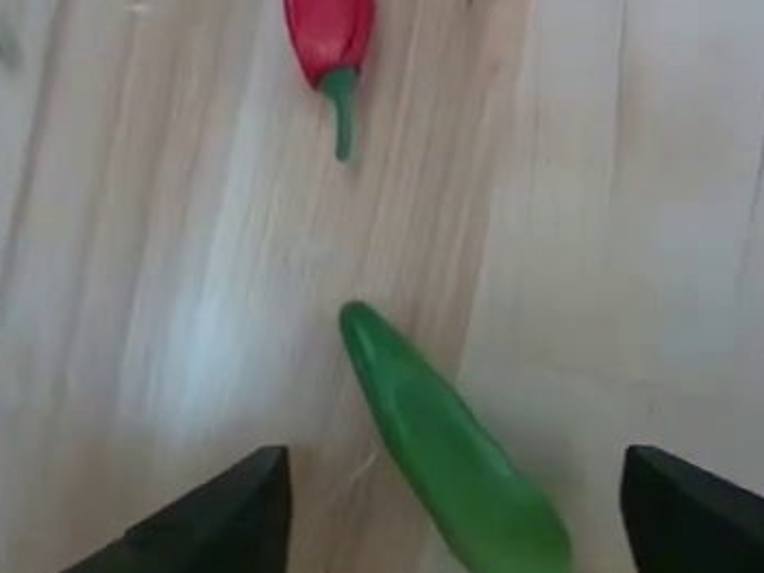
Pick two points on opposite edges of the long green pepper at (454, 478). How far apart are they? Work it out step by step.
Physical size ≈ 1.4 cm
Endpoints: (424, 505), (495, 444)
Size in the image = √((495 − 424)² + (505 − 444)²) = 94 px
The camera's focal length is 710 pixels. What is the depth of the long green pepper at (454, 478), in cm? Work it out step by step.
Distance = focal length × physical size ÷ size in the image = 710 × 1.4 ÷ 94 = 10.6 cm
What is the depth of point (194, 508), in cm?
8.3
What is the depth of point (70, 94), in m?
0.116
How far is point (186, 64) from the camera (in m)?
0.117
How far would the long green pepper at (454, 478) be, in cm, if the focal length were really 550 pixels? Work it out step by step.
Distance = focal length × physical size ÷ size in the image = 550 × 1.4 ÷ 94 = 8.2 cm
